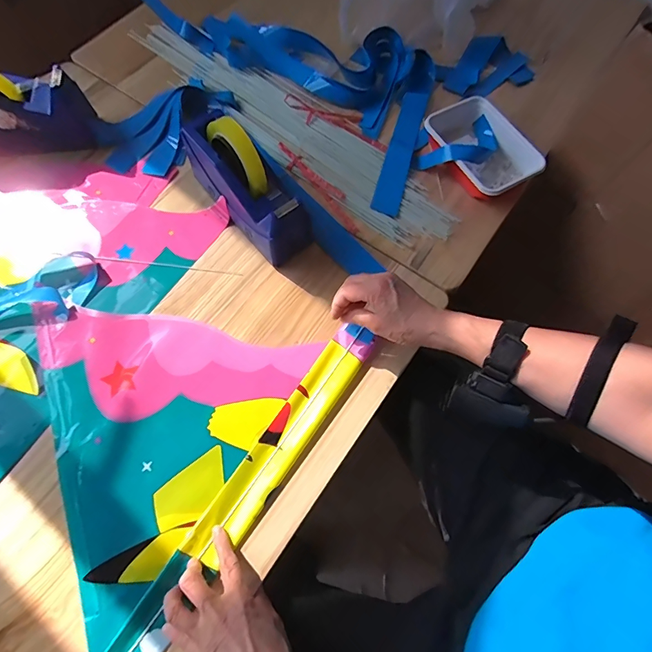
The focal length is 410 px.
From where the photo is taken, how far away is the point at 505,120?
2.069ft

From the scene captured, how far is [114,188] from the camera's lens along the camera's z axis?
2.005ft

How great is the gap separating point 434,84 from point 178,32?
1.542 ft

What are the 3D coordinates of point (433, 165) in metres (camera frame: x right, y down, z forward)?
(0.165, -0.247, 0.630)

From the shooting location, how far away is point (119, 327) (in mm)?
533

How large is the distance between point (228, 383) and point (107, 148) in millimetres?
450

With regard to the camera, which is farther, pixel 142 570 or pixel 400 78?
pixel 400 78

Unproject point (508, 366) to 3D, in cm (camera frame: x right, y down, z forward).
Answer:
(16.6, 3.7, 37.3)

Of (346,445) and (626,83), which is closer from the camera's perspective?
(346,445)

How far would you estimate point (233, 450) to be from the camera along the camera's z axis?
1.577 feet

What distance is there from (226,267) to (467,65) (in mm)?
565

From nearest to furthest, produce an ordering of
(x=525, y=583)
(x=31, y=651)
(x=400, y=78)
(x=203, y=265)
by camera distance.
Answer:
(x=525, y=583) → (x=31, y=651) → (x=203, y=265) → (x=400, y=78)

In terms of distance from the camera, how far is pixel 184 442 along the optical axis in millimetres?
485

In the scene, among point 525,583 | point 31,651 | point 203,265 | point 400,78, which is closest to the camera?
point 525,583

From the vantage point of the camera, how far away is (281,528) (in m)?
0.457

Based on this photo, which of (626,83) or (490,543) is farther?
(626,83)

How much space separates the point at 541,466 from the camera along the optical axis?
46.4 centimetres

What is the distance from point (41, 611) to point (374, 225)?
597 mm

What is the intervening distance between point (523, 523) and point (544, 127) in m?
0.695

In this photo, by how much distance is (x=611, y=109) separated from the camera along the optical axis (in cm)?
62.7

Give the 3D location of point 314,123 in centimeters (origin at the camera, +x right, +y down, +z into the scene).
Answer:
(-1.8, -32.4, 65.7)

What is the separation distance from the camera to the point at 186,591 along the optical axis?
0.386 metres

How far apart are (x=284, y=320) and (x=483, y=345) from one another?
0.260m
